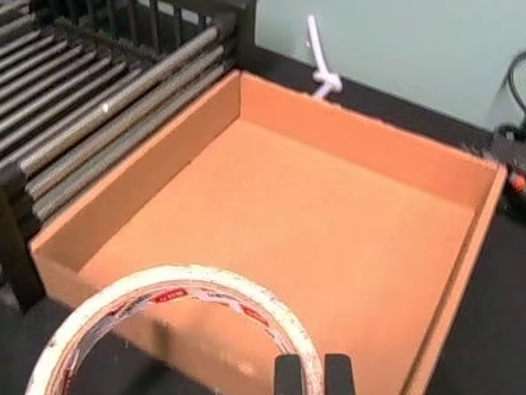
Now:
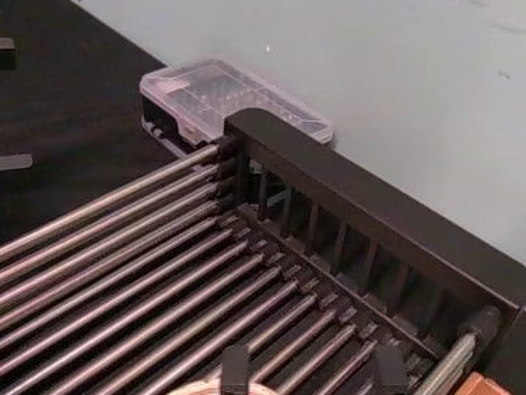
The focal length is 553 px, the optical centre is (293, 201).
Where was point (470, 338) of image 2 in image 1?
[212, 30]
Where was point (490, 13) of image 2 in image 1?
out of view
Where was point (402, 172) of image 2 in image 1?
out of view
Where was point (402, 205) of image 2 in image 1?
out of view
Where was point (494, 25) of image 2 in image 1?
out of view
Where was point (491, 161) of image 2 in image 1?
out of view
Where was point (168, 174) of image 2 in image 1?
out of view
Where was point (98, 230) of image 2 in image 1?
out of view
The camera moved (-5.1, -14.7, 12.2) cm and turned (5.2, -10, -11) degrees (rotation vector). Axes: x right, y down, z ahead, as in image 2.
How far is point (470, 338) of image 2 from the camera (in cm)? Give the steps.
Same point in image 1: (212, 30)
Lens distortion: small
Corrected for the turn = (212, 30) rotated by (-5.2, 10, 11) degrees = (338, 81)
Shift in y = 81 - 338 = -257 px
Pixels from centre = 81 - 201 = -120 px
Depth = (focal length * move down - pixels from centre * move ahead) / shift = (553 * (-14.7) - (-120) * 12.2) / (-257) = (-8129.1 - (-1464)) / (-257) = -6665.1 / (-257) = 25.9 cm
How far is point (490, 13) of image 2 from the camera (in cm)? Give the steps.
Same point in image 1: out of view, so can't triangulate
Estimated depth ≈ 32.1 cm
